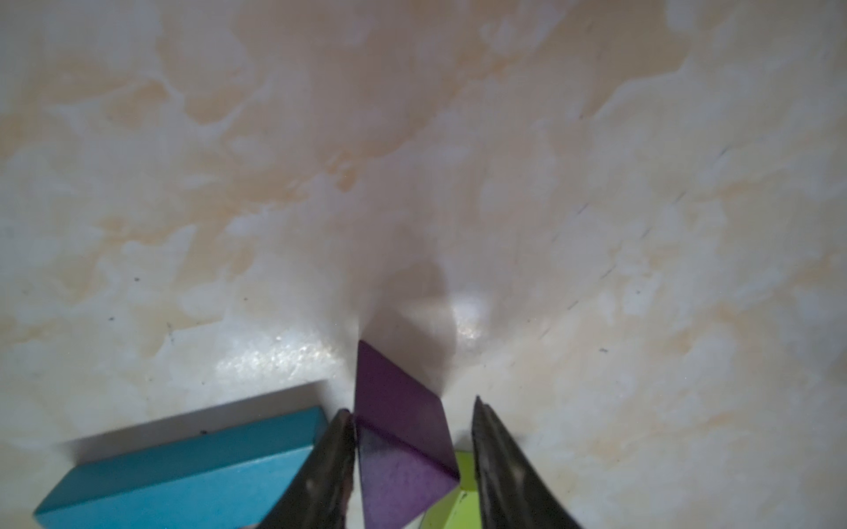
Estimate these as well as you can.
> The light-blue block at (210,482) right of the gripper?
nope
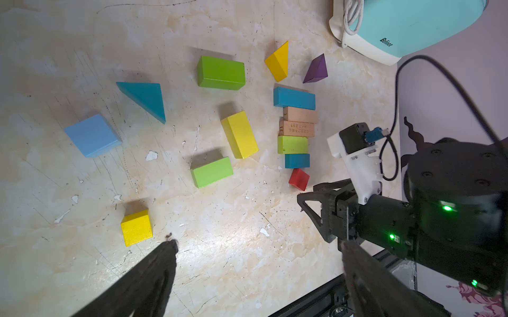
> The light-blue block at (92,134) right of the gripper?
nope
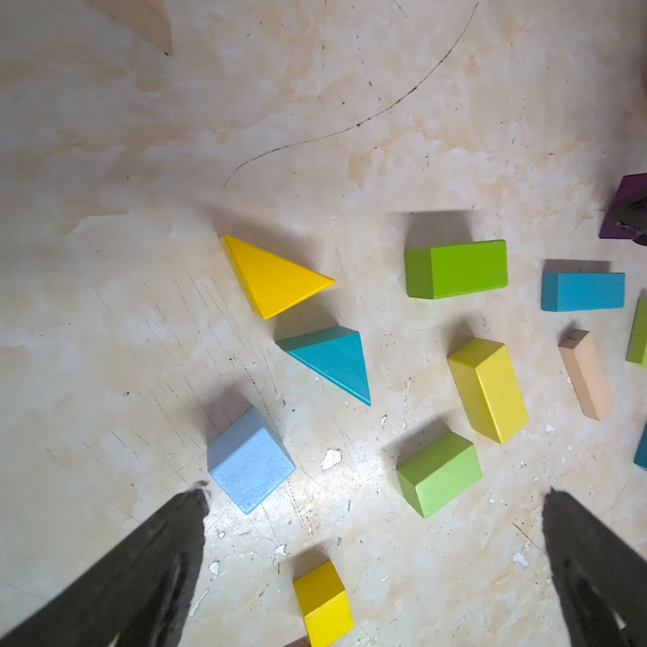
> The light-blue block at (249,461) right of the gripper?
nope
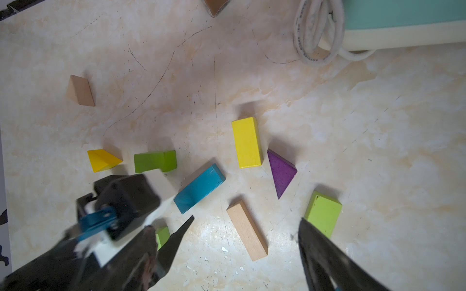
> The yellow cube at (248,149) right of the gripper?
yep
